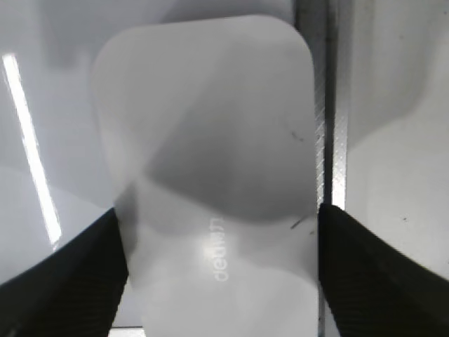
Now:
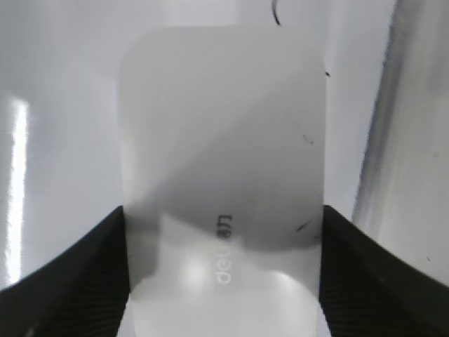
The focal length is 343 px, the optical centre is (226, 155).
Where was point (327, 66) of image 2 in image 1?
out of view
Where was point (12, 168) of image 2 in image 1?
out of view
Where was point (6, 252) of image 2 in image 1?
out of view
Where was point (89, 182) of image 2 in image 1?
out of view
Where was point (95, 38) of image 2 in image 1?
out of view
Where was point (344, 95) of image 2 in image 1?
out of view
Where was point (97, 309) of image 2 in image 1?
on the gripper
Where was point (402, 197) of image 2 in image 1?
out of view
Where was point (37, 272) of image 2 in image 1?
on the gripper
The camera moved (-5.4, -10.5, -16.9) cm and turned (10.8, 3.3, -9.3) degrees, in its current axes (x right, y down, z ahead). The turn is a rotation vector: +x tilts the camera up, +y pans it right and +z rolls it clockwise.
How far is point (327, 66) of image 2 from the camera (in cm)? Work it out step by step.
In image 1: out of view, so can't triangulate
Depth by eye ≈ 26.8 cm
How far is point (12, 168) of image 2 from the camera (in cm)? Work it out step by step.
In image 1: out of view, so can't triangulate
Depth by eye ≈ 28.6 cm
